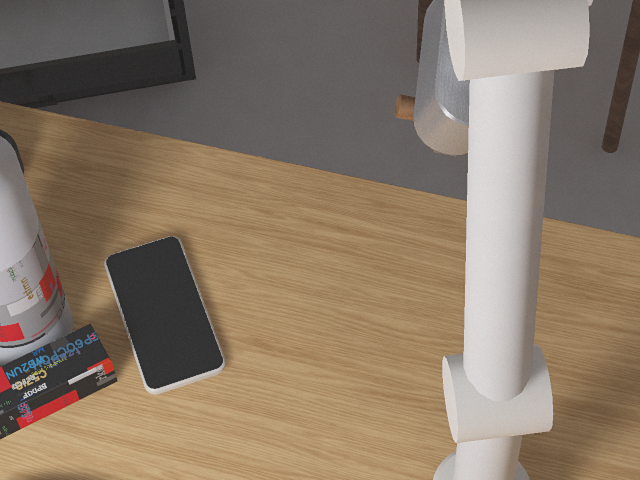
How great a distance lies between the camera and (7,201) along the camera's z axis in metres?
1.062

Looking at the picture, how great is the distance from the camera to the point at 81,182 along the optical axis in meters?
1.353

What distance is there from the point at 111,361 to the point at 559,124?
57.10 inches

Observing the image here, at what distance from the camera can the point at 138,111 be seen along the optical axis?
2.532 m

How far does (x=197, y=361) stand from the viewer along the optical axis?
122.8cm

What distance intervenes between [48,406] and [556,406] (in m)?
0.435

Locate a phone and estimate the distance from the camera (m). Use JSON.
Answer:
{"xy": [164, 315], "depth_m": 1.256}

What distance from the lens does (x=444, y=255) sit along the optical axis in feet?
4.238

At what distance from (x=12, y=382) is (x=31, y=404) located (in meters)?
0.025

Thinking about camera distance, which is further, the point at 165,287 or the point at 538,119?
the point at 165,287

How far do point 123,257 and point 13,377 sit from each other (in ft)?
0.535

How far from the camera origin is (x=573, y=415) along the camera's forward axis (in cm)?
119.6

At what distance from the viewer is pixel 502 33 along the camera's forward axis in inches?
28.92

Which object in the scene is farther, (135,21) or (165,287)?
(135,21)

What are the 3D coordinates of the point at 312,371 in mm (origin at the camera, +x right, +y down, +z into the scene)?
(-7, 115, 1228)

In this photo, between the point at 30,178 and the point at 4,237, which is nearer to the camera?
the point at 4,237

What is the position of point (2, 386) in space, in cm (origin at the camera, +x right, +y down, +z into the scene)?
(-26.9, 12.4, 118.7)

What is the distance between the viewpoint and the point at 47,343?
1222mm
